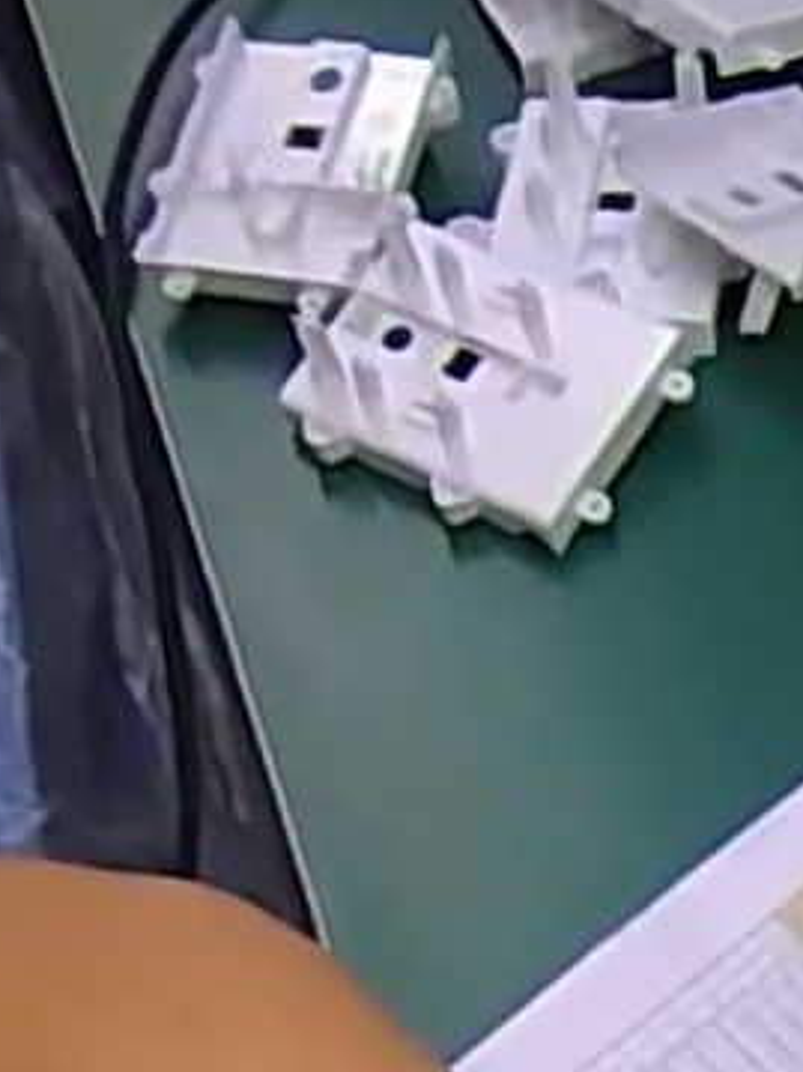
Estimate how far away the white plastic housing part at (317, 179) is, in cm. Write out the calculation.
Edges: (140, 270), (447, 42)
Physical size: about 9.9 cm
Size in pixels = sqrt((447 - 140)^2 + (270 - 42)^2) = 382 px
Focal length: about 2120 px
Distance = focal length * physical size / size in pixels = 2120 * 9.9 / 382 = 54.9 cm
